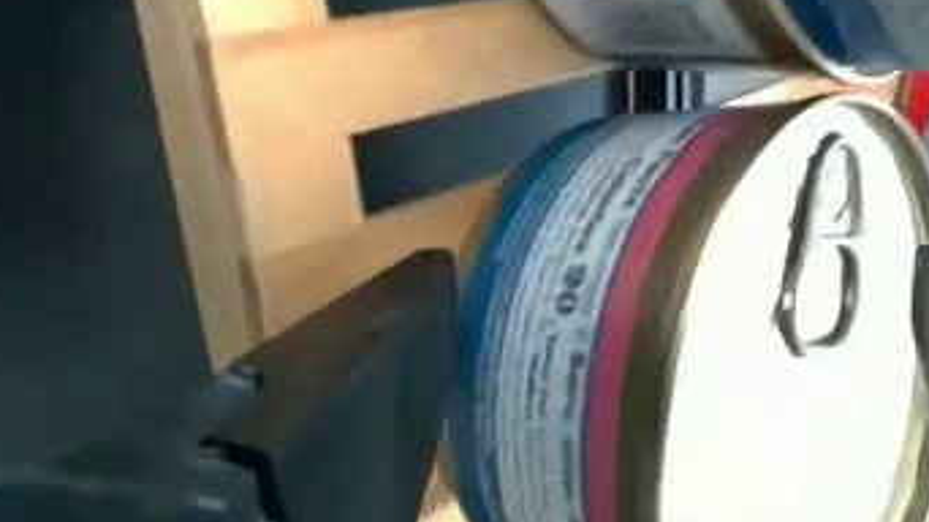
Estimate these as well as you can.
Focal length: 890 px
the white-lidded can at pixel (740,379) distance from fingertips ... 1.4 cm.
